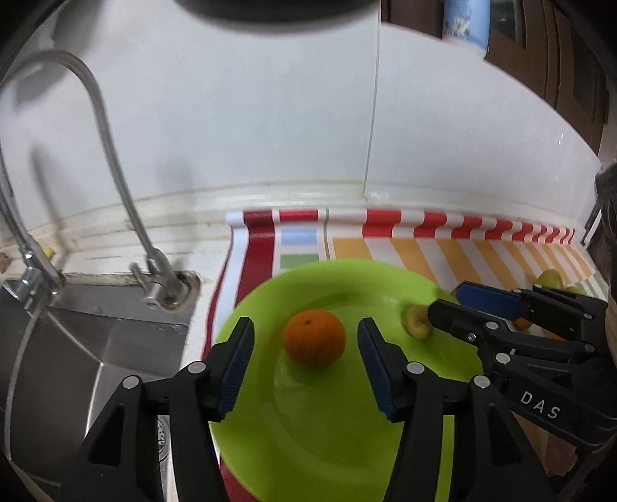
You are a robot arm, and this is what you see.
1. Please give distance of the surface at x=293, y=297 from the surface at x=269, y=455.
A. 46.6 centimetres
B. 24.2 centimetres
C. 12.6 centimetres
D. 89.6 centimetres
C.
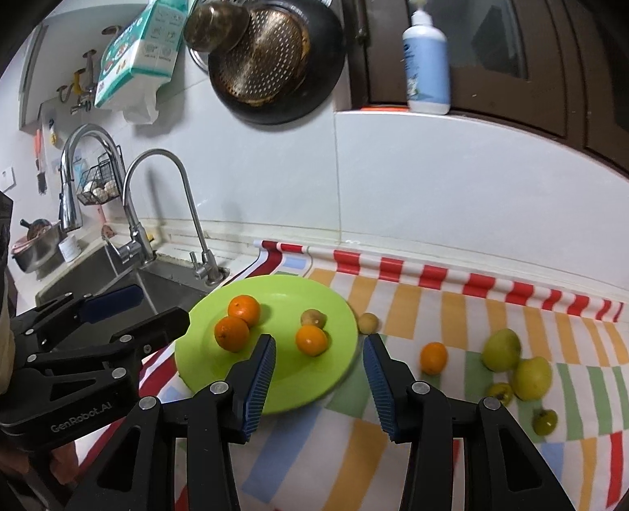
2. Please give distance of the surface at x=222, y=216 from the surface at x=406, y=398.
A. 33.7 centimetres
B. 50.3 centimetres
B.
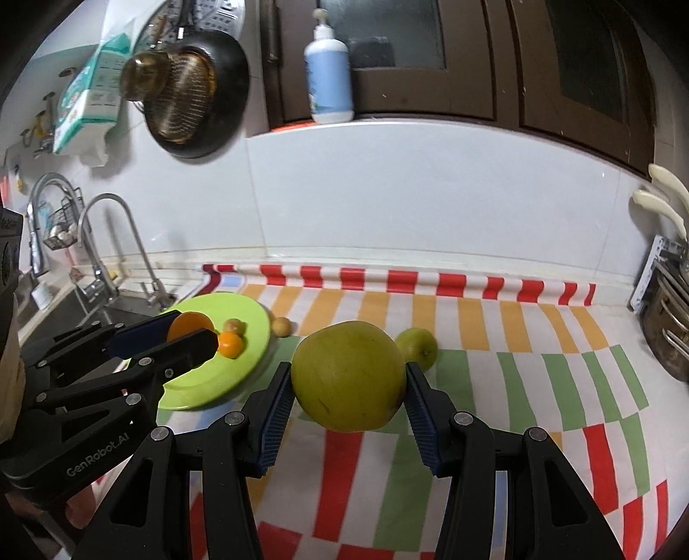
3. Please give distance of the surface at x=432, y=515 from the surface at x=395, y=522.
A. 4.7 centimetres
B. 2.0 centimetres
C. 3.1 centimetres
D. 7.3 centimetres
C.
